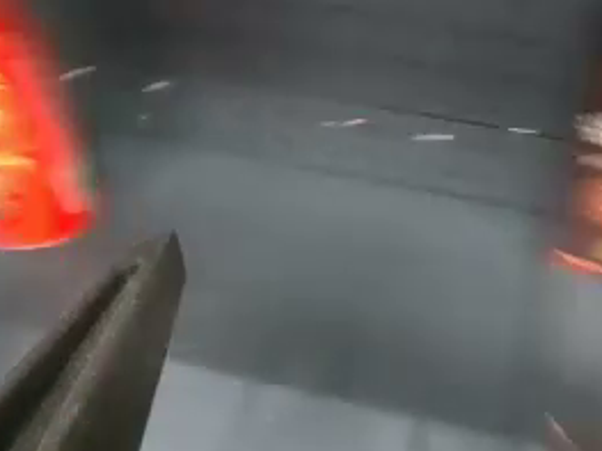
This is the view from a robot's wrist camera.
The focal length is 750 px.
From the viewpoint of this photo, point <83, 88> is 51.7 cm away.
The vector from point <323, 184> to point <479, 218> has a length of 10.9 cm.
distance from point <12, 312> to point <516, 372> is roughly 29.8 cm
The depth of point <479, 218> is 49.7 cm.
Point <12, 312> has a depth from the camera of 46.8 cm.
